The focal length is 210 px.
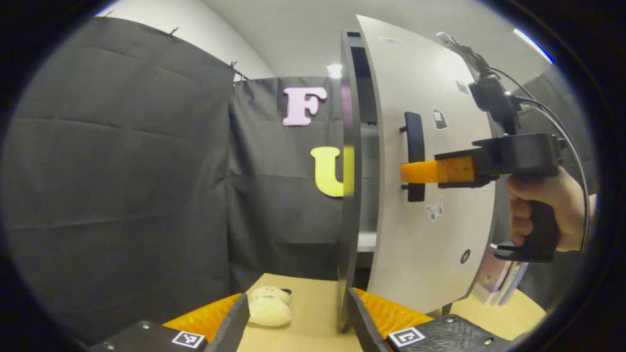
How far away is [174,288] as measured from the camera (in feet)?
2.031

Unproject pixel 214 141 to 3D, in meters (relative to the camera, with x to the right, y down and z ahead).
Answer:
(-0.540, -0.228, 1.003)

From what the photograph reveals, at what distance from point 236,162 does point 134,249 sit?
0.754m

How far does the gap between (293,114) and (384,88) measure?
83.2 cm

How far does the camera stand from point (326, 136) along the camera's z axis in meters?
1.113

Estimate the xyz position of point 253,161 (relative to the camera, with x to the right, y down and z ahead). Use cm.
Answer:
(-32.8, -9.6, 108.5)

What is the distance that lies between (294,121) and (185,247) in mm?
978

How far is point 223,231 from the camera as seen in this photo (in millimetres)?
1001

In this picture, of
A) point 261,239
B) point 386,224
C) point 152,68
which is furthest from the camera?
point 261,239

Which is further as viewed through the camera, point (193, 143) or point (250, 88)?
point (250, 88)

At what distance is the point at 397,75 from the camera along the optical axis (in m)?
0.404

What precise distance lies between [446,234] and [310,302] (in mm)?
502

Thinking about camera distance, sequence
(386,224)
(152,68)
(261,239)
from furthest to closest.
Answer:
(261,239)
(152,68)
(386,224)

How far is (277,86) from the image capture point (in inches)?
46.87

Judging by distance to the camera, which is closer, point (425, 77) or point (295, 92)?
point (425, 77)

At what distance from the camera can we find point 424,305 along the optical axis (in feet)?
1.147

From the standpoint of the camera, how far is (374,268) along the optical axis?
357 mm

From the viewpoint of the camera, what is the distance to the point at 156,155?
0.651 metres

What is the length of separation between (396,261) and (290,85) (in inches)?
49.03

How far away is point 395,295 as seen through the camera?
35.2 centimetres

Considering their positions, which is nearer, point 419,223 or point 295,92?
point 419,223

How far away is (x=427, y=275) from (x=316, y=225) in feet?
2.314

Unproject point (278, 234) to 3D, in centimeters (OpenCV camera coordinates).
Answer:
(-18.1, 35.3, 102.0)
